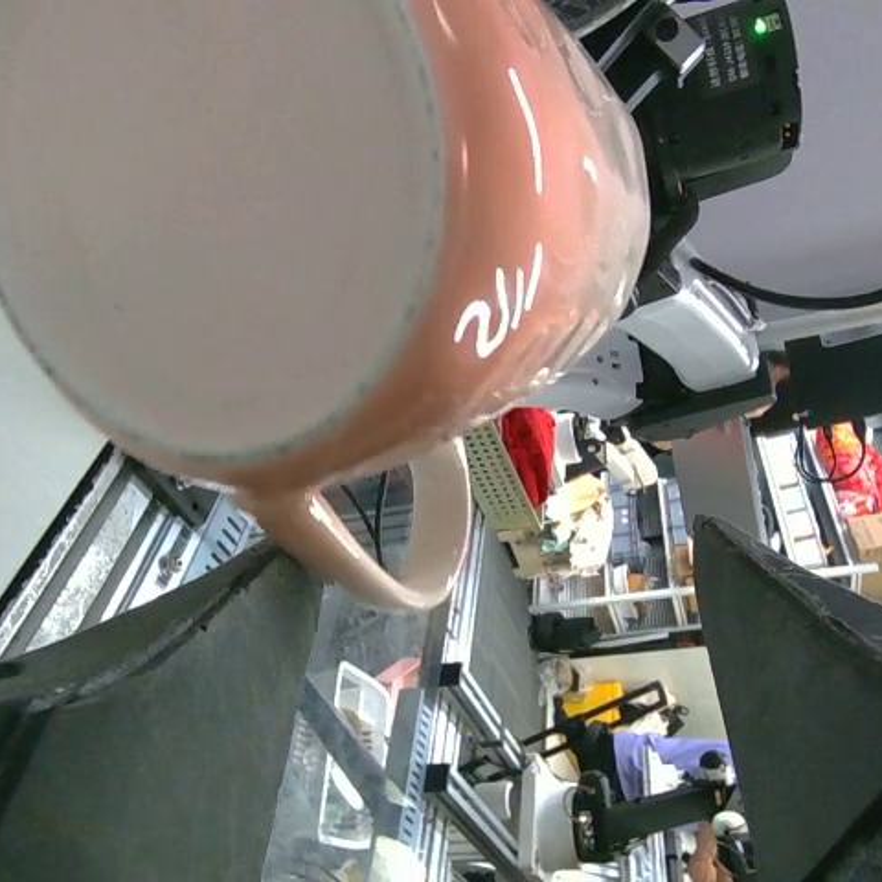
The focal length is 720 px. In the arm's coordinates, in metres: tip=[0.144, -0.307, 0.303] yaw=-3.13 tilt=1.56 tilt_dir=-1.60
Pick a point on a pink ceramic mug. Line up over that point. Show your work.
Pink ceramic mug: pixel (296, 237)
Where the gripper would land: (435, 543)
Offset right in the picture ≈ -0.084 m
Offset up in the picture ≈ -0.010 m (measured in the arm's xy plane; from this camera angle, the point appears above the landing spot)
Picture right, in the arm's axes = (cos(yaw), sin(yaw)) = (cos(-3.13), sin(-3.13)) = (-1.000, -0.012)
Picture up, in the arm's axes = (-sin(yaw), cos(yaw)) = (0.012, -1.000)
Move = offset right × picture right + offset up × picture up = -0.084 × (-1.000, -0.012) + (-0.010) × (0.012, -1.000) = (0.084, 0.011) m
Target = tip + move = (0.144, -0.307) + (0.084, 0.011) = (0.228, -0.296) m
Length of the move = √(0.084² + 0.011²) = 0.085 m
Lined up to begin with (within 0.02 m)? 0.085 ≥ 0.02, so no
